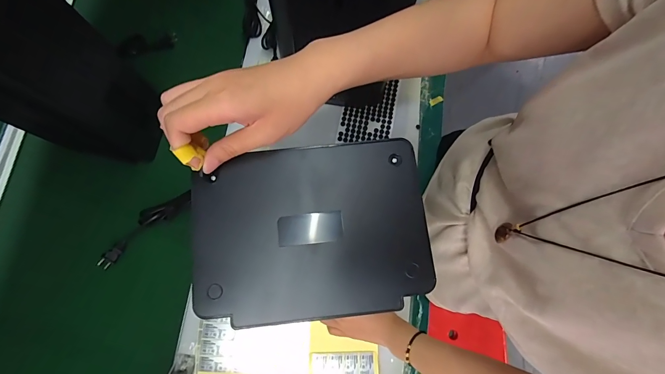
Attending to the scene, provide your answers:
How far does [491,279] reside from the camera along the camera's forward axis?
32.1cm

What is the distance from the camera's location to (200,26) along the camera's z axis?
2.748 ft

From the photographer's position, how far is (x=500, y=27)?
12.61 inches

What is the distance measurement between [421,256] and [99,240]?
0.627 metres

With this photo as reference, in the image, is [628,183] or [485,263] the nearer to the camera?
[628,183]

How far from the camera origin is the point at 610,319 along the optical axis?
203mm

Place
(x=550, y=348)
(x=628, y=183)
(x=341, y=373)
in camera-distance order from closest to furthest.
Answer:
1. (x=628, y=183)
2. (x=550, y=348)
3. (x=341, y=373)

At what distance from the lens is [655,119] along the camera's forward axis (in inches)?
7.41

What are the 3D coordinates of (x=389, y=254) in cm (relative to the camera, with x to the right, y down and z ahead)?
(4.7, 5.5, 27.0)

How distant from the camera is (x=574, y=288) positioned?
0.741 feet

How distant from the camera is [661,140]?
0.188 m

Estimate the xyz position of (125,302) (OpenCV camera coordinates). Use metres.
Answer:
(-0.370, 0.207, 0.589)

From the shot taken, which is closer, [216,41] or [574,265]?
[574,265]

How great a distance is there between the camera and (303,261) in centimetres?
26.8

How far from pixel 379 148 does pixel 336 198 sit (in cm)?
6.0

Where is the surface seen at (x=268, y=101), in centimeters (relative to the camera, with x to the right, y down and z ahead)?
(-4.8, -6.5, 24.9)

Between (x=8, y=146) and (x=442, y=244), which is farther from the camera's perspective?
(x=8, y=146)

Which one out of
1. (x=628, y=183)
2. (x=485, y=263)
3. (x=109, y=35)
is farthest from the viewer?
(x=109, y=35)

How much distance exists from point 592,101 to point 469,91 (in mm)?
486

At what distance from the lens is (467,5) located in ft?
1.030

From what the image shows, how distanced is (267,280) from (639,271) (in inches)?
9.58

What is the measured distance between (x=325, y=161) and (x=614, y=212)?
203 millimetres

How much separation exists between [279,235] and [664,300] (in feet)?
0.800
